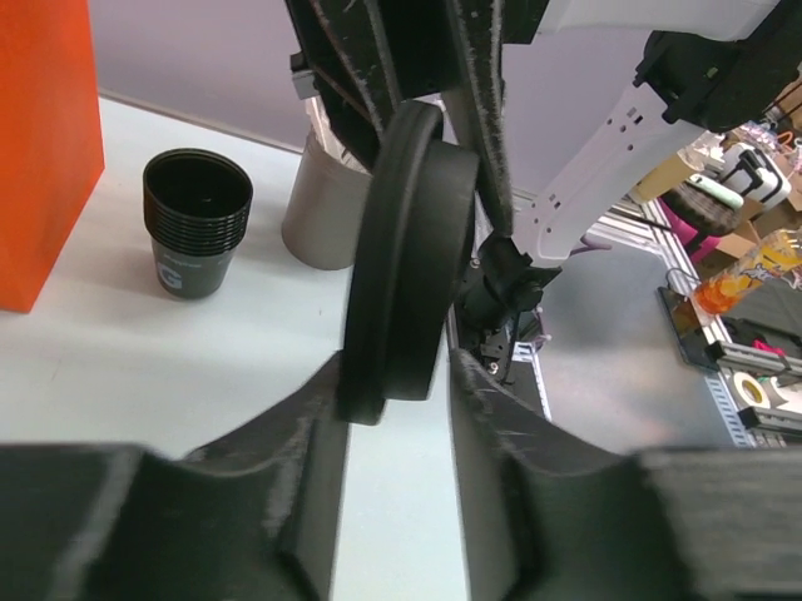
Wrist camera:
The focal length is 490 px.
**Question:** Would a gripper starting at the left edge of the image have less or more risk of hitting the orange paper bag seen at (52,147) than one at the right edge? Answer in JSON.
**Answer:** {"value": "more"}

**Question:** Does the black cup fall inside the right half of the frame? Answer in JSON.
**Answer:** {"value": "no"}

